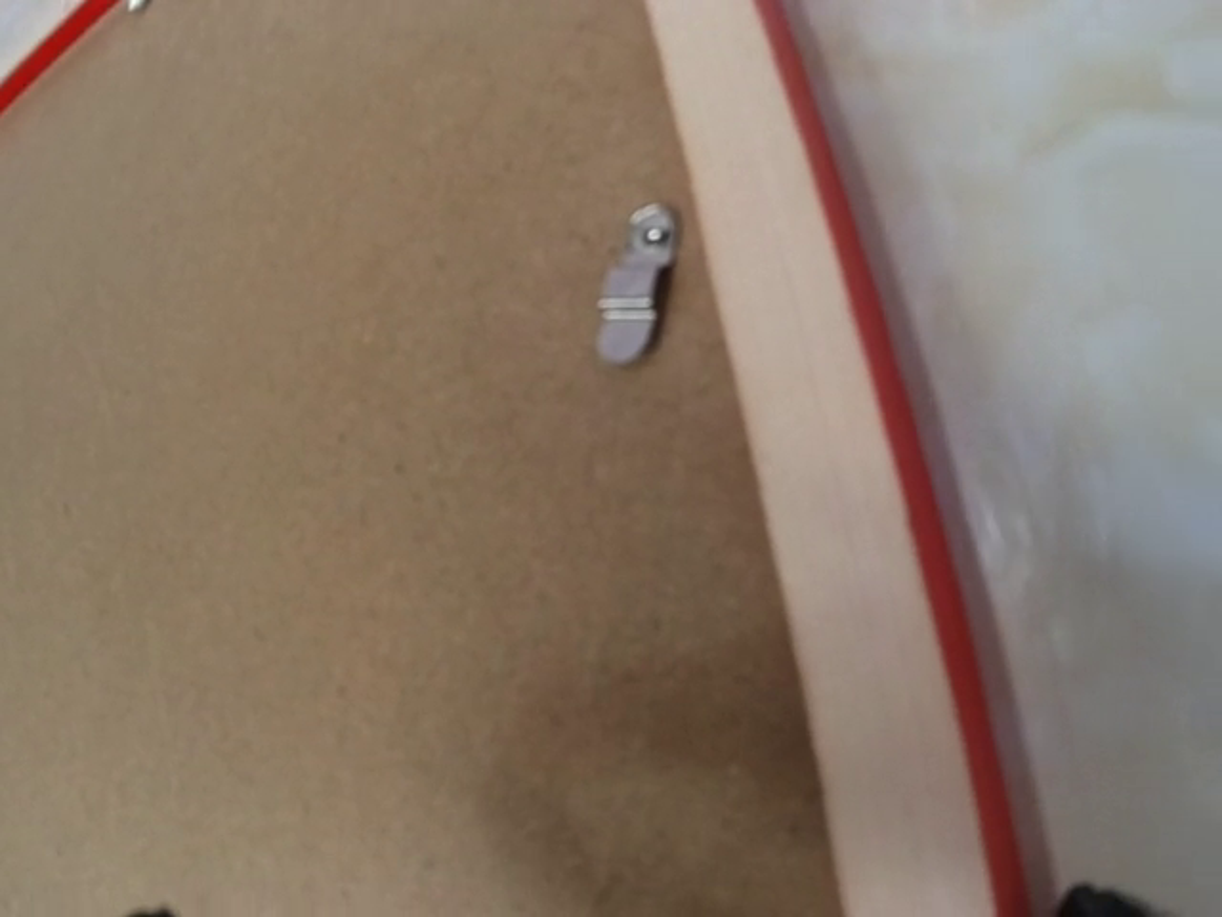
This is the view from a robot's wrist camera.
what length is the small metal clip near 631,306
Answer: approximately 0.025 m
